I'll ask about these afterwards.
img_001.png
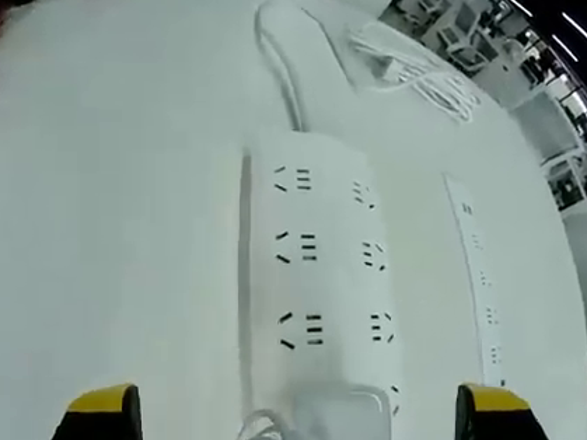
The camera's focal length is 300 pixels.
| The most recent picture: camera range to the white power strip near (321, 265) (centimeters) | 16.1 |
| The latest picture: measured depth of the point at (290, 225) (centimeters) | 16.9 |
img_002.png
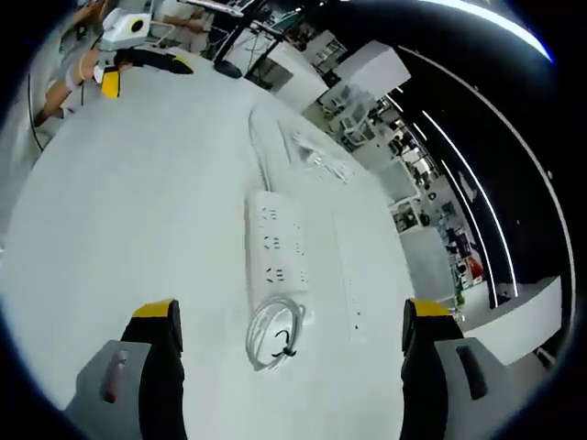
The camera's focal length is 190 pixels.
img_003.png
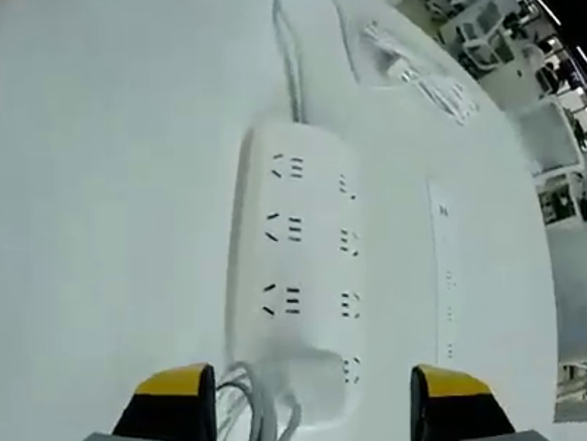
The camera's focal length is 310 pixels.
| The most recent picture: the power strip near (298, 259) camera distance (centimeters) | 19.1 |
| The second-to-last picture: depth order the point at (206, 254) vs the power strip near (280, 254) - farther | power strip near (280, 254) |
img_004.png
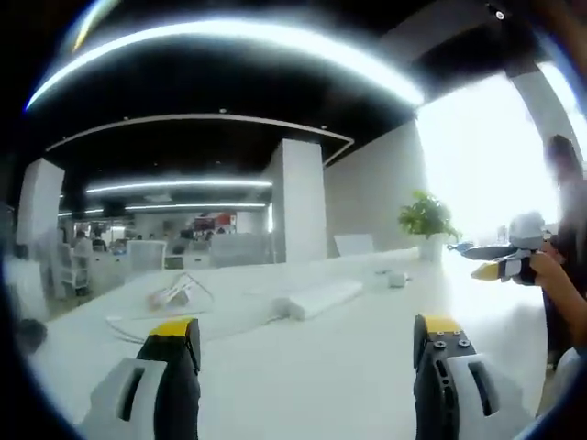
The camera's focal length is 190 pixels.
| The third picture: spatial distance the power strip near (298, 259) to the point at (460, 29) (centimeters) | 337.3 |
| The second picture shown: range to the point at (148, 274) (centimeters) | 15.7 |
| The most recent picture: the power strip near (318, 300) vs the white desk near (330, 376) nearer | white desk |
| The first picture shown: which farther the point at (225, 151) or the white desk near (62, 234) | point at (225, 151) |
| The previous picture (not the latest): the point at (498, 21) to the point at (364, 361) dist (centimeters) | 308.1 |
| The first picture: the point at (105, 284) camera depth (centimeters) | 13.9 |
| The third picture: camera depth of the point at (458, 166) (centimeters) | 41.6 |
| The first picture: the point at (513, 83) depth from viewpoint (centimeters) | 186.6 |
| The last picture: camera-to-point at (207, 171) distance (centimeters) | 382.3 |
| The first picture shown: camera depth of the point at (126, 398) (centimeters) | 7.7 |
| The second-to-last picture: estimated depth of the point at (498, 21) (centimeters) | 189.3 |
